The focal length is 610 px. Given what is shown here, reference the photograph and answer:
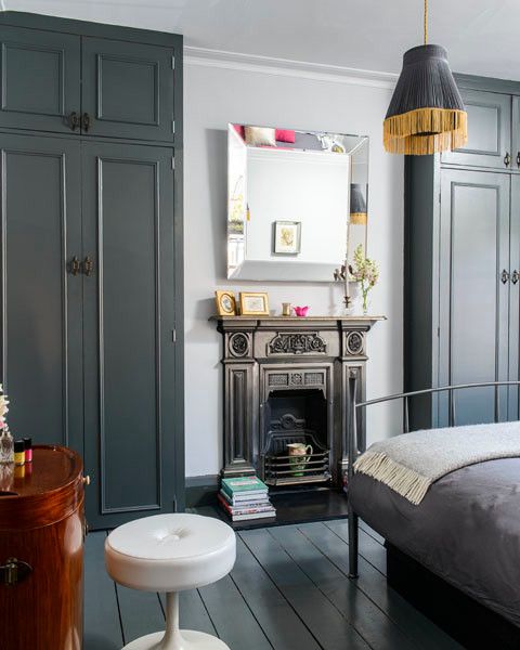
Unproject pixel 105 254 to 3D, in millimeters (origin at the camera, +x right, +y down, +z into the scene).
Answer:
(-846, -389, 3326)

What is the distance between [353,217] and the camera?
4.06 meters

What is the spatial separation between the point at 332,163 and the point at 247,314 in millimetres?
1158

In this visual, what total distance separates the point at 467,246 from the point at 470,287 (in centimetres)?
27

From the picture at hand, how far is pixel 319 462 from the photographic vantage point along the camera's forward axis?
395cm

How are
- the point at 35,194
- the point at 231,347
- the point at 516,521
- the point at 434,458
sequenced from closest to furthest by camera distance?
the point at 516,521, the point at 434,458, the point at 35,194, the point at 231,347

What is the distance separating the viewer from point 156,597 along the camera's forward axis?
256 cm

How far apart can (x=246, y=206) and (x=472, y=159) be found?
1550mm

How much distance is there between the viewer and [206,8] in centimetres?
315

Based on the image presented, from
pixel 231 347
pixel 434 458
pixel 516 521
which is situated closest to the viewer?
pixel 516 521

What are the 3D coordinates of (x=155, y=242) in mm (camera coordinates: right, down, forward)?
(-587, -465, 3408)

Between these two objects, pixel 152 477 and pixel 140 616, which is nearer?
pixel 140 616

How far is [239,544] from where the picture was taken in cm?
317

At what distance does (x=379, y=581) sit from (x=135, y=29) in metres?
3.08

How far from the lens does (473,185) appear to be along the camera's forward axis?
13.2ft

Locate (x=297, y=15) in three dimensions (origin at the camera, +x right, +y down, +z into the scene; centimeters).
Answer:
(20, -166, 325)

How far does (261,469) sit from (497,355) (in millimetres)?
1758

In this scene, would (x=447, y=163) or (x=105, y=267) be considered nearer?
(x=105, y=267)

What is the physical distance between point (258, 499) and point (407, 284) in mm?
1819

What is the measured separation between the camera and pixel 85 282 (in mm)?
3295

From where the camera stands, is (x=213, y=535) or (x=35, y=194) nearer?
(x=213, y=535)

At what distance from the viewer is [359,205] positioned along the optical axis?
4.07m

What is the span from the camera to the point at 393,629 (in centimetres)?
228
